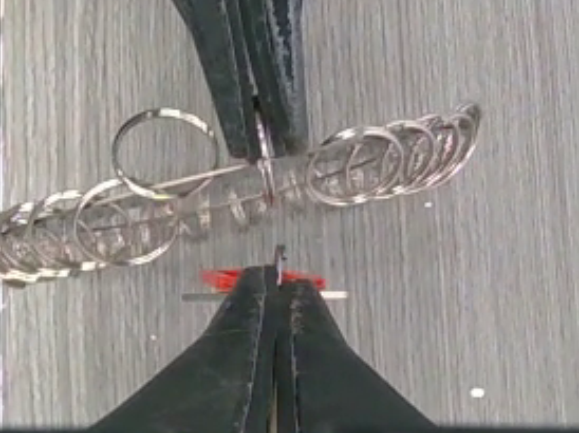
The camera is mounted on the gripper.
Out of the spot at (539, 267) and the spot at (165, 227), which is closer in?
Answer: the spot at (165, 227)
distance camera the spot at (345, 366)
Measure in inches.
Answer: roughly 3.9 in
From where the camera sits, does the spot at (9, 47) lie nearer than the spot at (311, 165)? Reply YES or NO.
Answer: NO
The spot at (493, 358) — depth? Measure in inches.
Answer: roughly 13.6 in
Compute the depth of the spot at (3, 68) in camera coordinates. Measure in inches.
Answer: roughly 12.5 in
